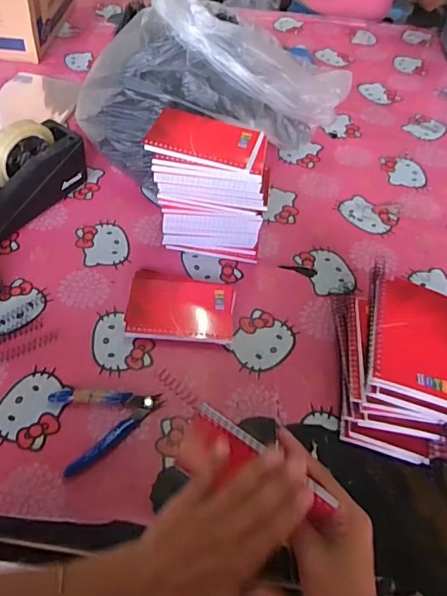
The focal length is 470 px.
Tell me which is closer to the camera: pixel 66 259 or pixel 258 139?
pixel 258 139

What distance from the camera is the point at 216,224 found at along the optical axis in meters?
0.644

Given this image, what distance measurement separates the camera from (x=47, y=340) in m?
0.585

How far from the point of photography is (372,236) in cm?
76.5

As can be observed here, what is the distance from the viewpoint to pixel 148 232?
0.702 m

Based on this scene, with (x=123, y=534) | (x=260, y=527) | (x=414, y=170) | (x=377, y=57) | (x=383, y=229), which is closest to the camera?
(x=260, y=527)

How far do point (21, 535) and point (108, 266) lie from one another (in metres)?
0.331

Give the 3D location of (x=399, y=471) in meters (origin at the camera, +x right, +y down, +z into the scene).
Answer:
(0.180, 0.176, 0.563)

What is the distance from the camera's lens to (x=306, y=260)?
0.715 metres

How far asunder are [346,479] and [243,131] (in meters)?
0.413

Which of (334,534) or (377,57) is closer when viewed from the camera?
(334,534)

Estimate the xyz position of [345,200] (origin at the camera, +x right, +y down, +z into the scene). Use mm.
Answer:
(199, -167, 802)

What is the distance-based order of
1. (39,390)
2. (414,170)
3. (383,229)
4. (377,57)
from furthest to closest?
(377,57)
(414,170)
(383,229)
(39,390)

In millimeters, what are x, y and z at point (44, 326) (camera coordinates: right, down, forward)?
(-230, 34, 596)

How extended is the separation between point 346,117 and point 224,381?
624 millimetres

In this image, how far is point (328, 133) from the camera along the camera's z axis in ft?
2.982

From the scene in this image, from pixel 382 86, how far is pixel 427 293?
648 millimetres

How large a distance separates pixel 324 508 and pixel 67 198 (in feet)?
1.823

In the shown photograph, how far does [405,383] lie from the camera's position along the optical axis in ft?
1.706

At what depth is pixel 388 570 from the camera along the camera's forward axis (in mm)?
521

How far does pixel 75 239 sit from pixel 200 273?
0.193 m

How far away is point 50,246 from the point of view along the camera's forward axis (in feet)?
2.196
